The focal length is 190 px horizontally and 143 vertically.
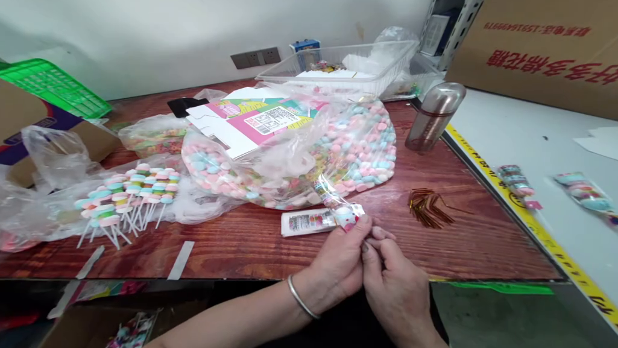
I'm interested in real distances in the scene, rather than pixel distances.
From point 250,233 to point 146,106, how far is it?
3.713ft

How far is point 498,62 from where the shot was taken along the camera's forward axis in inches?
20.62

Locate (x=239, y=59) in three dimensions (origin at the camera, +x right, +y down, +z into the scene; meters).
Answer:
(-0.369, -0.799, 0.911)

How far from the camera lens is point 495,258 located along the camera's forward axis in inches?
12.94

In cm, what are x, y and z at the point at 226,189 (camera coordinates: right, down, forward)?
(-18.1, 4.3, 41.2)

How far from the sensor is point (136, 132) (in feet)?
1.829

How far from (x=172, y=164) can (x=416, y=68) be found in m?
0.894

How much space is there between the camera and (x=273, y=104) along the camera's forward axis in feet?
1.595

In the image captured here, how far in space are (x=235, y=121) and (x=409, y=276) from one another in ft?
1.562

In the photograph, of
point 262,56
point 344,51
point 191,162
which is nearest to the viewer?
point 191,162

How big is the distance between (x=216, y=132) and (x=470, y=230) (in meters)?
0.557

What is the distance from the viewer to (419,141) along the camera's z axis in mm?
464

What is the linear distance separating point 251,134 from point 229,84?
2.848 feet

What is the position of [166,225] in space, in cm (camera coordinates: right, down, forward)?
(-33.9, 16.2, 45.3)

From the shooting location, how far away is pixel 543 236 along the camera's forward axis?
0.339 metres

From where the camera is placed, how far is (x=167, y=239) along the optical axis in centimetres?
43.0

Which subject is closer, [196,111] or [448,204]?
[448,204]

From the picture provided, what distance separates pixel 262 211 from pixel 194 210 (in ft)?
0.514

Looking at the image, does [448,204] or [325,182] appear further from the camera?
[448,204]

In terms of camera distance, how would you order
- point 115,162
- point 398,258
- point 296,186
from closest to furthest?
point 398,258, point 296,186, point 115,162

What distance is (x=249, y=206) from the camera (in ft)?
1.488

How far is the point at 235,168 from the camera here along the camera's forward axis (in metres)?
0.371

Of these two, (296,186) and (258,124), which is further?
(258,124)
